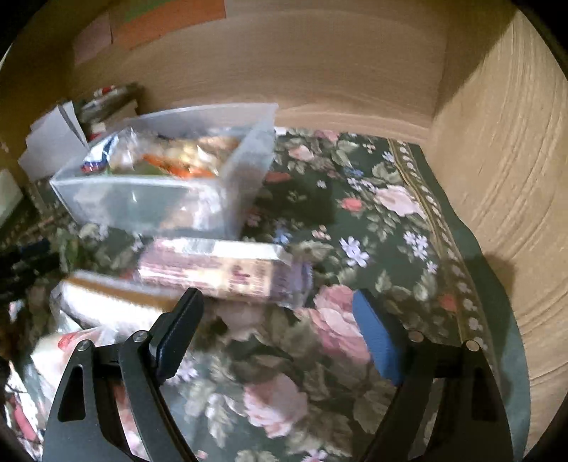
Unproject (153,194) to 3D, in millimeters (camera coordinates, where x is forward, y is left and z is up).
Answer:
(130, 85, 28)

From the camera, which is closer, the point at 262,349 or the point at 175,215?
the point at 262,349

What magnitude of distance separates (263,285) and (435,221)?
0.606 feet

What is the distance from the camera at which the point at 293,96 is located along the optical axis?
276 millimetres

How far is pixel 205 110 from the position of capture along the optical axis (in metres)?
0.223

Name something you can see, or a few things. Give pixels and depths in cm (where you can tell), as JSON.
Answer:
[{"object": "wooden side wall", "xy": [504, 160]}, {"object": "long purple-labelled biscuit pack", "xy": [220, 270], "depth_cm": 13.0}]

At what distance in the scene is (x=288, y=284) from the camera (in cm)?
12.7

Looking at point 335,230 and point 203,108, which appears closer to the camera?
point 335,230

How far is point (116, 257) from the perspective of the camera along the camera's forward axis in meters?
0.167

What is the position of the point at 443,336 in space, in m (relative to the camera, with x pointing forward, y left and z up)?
(0.110, -0.116, -0.070)

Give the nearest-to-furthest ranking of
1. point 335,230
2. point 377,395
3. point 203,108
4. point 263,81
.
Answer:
point 377,395 → point 335,230 → point 203,108 → point 263,81

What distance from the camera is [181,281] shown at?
12.6 cm

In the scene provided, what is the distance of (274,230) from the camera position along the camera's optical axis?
18.3cm

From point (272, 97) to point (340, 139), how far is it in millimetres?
119

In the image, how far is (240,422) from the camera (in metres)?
0.083

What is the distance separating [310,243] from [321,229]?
0.018 meters

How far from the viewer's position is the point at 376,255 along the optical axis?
16.1 cm

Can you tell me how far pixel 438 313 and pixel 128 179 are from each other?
24.1 centimetres
